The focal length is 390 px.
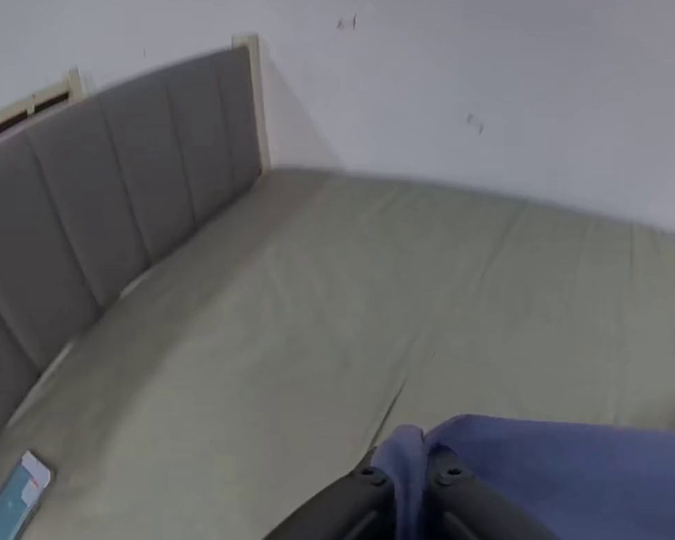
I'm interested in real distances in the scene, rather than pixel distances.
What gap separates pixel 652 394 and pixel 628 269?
327 millimetres

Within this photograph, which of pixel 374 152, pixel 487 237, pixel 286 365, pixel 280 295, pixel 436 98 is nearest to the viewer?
pixel 286 365

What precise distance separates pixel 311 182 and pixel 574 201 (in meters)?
0.682

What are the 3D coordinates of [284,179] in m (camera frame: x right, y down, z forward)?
(-0.150, -0.245, 1.058)

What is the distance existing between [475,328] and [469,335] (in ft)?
0.066

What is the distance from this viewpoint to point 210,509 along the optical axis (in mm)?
379

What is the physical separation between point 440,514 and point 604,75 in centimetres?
95.0

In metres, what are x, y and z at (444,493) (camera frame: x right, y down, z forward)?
(0.021, 0.049, 0.074)

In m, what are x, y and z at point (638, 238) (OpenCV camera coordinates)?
(0.699, -0.081, 0.734)

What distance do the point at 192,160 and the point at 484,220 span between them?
26.06 inches

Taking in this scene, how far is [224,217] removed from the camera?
2.986 feet

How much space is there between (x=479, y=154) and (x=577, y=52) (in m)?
0.350

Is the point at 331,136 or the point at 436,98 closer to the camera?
the point at 436,98

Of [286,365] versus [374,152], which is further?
[374,152]

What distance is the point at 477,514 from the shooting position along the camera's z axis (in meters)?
0.065

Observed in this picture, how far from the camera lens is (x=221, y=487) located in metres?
0.401

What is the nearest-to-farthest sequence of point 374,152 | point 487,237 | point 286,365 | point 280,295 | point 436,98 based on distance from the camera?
1. point 286,365
2. point 280,295
3. point 487,237
4. point 436,98
5. point 374,152

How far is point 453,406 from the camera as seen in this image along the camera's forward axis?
0.462m

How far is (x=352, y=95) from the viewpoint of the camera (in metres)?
0.951

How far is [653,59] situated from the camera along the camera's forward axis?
586 mm

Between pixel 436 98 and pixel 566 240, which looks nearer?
pixel 566 240

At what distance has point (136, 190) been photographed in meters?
0.701

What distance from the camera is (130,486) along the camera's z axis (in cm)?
40.1
